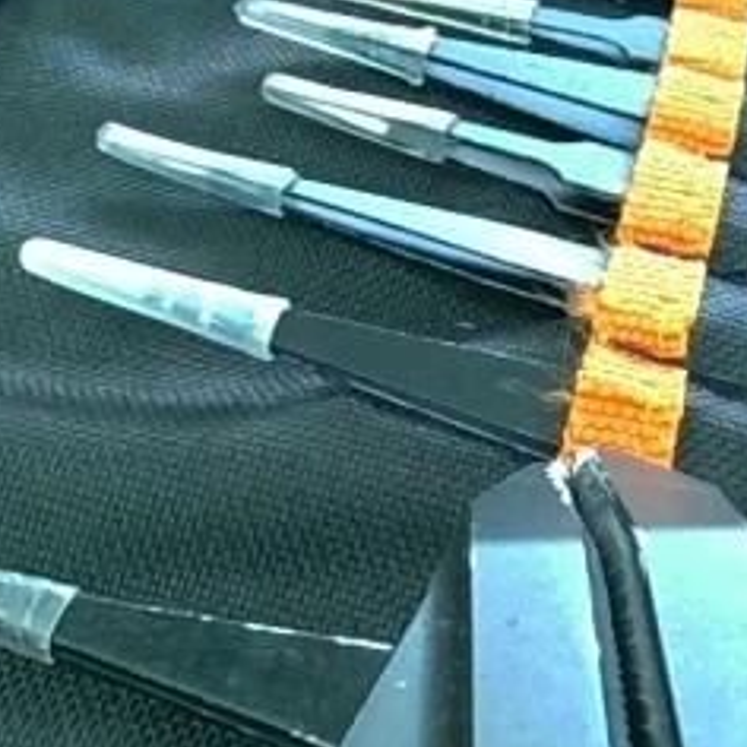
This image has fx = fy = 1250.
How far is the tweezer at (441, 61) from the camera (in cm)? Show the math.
Actual span ~ 5.2 cm
Edges: (235, 10), (646, 113)
Apparent span = sqrt((646 - 235)**2 + (113 - 10)**2) = 424 px
Distance from the camera = focal length * actual span / apparent span = 1250 * 5.2 / 424 = 15.3 cm
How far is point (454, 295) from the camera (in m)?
0.13
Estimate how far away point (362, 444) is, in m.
0.12
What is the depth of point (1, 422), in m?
0.12
